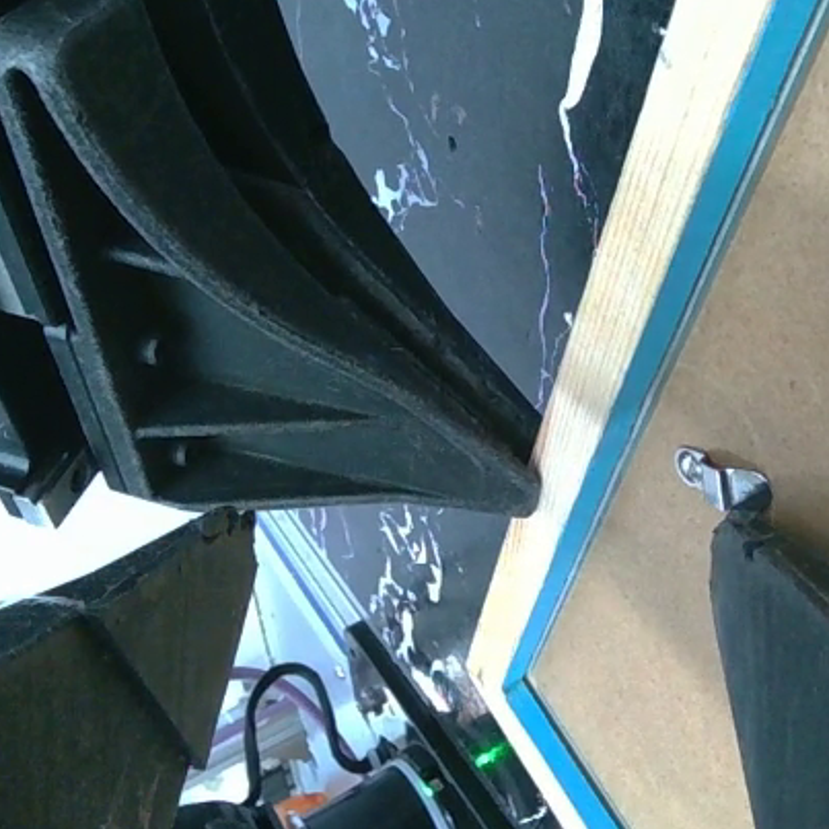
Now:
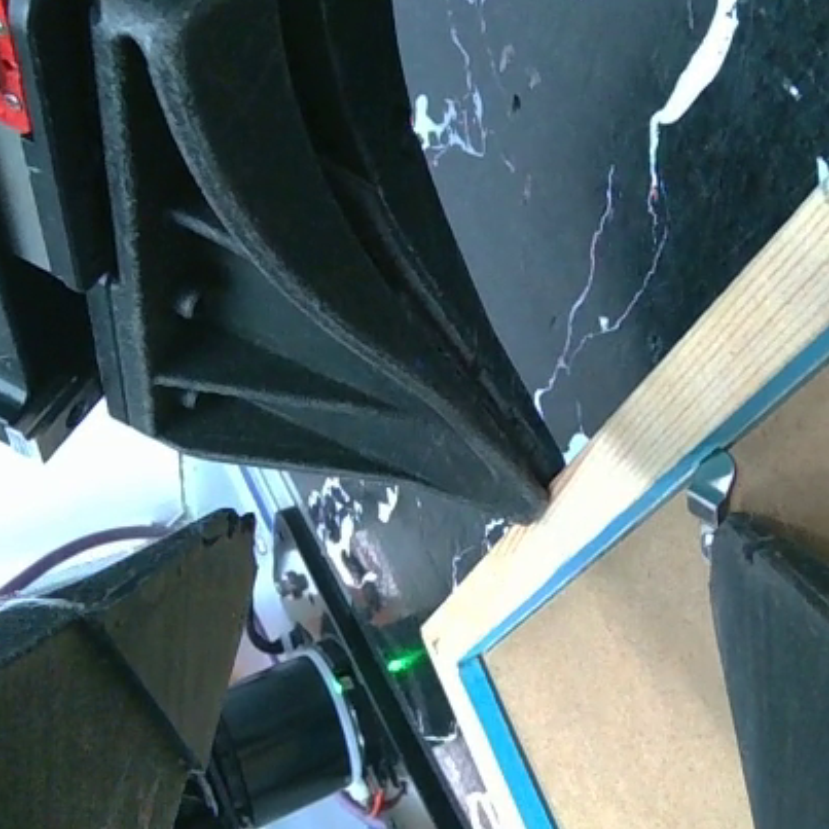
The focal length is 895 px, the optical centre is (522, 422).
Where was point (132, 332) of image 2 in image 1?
[102, 382]
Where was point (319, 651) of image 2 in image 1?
[406, 758]
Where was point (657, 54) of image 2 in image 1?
[549, 49]
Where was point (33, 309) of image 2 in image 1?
[20, 382]
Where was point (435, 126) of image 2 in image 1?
[394, 194]
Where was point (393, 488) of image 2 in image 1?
[436, 563]
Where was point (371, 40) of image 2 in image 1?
[276, 77]
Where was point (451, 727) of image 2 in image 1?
[539, 801]
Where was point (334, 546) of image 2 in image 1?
[401, 647]
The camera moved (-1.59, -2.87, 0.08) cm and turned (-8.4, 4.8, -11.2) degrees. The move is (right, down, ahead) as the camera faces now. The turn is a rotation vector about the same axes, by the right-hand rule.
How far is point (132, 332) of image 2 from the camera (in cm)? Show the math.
In image 1: (102, 382)
Lens distortion: small
Corrected for the turn = (102, 382) rotated by (8.4, -4.8, 11.2) degrees = (25, 150)
Parallax in y = 150 - 332 = -182 px
Pixels from centre = 150 - 422 = -272 px
Depth = (focal length * move down - pixels from centre * move ahead) / parallax = (895 * (-2.87) - (-272) * 0.08) / (-182) = (-2568.65 - (-21.76)) / (-182) = -2546.89 / (-182) = 14.0 cm
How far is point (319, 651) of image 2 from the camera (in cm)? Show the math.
In image 1: (406, 758)
Lens distortion: small
Corrected for the turn = (406, 758) rotated by (8.4, -4.8, 11.2) degrees = (286, 585)
Parallax in y = 585 - 651 = -66 px
Pixels from centre = 585 - 422 = 163 px
Depth = (focal length * move down - pixels from centre * move ahead) / parallax = (895 * (-2.87) - 163 * 0.08) / (-66) = (-2568.65 - 13.04) / (-66) = -2581.69 / (-66) = 39.1 cm
